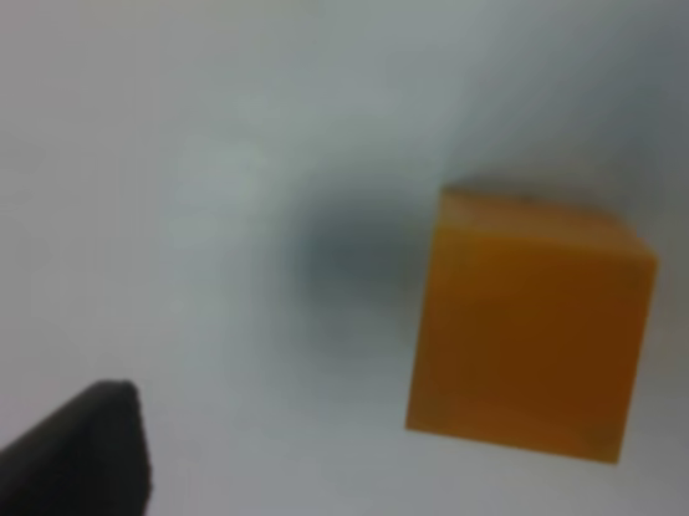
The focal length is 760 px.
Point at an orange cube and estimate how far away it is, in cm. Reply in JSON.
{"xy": [540, 289], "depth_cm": 13.0}
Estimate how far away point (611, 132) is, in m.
0.155
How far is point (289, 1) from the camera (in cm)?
15.5
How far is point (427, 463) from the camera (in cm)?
16.8
